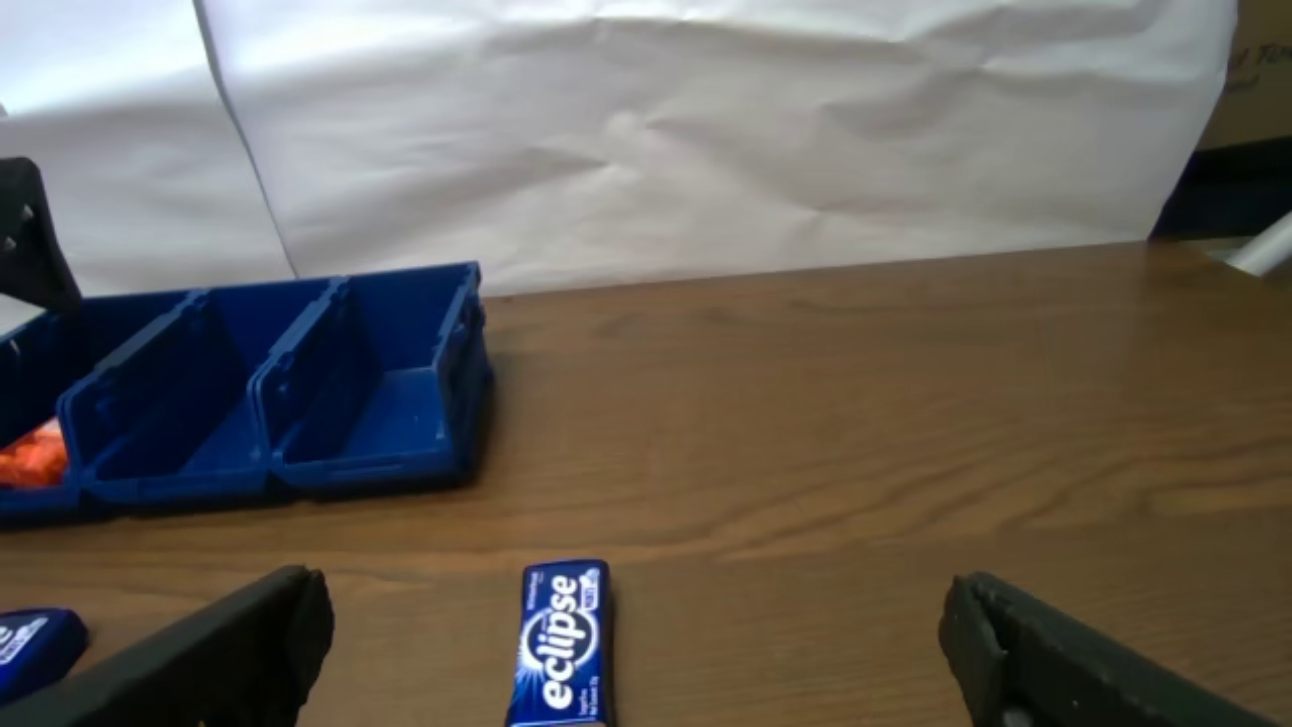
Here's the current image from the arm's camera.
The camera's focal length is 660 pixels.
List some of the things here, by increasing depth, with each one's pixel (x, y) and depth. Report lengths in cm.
1. blue eclipse mint tin: [564, 655], 25.5 cm
2. orange plastic package: [37, 459], 36.5 cm
3. blue plastic bin: [168, 417], 40.5 cm
4. blue plastic bin: [382, 380], 48.6 cm
5. white paper sheet: [578, 142], 53.4 cm
6. white paper sheet: [150, 182], 53.8 cm

